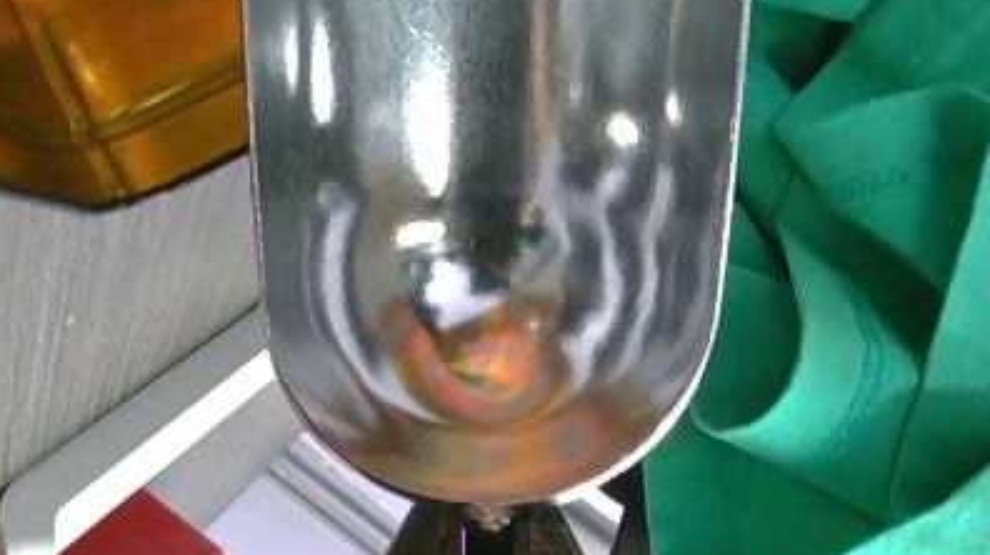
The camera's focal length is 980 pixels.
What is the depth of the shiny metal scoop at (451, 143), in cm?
10.2
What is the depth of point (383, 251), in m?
0.104
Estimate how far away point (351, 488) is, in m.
0.823
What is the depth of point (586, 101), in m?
0.099
